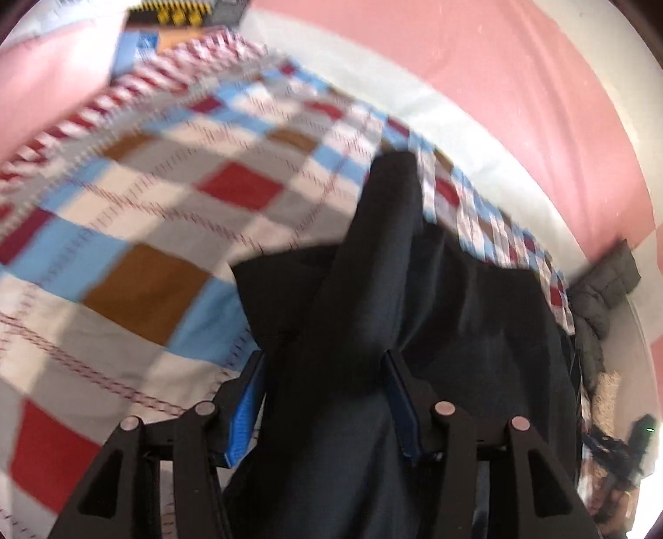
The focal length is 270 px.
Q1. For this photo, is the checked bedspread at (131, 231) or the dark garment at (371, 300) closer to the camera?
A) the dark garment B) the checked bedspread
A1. A) the dark garment

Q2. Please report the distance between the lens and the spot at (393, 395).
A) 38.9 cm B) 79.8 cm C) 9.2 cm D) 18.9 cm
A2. C) 9.2 cm

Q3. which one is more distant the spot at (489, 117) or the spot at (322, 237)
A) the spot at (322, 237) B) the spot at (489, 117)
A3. B) the spot at (489, 117)

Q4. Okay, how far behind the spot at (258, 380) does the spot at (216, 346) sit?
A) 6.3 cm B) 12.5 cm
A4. A) 6.3 cm

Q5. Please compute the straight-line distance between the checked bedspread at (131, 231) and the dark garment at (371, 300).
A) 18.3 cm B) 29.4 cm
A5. A) 18.3 cm

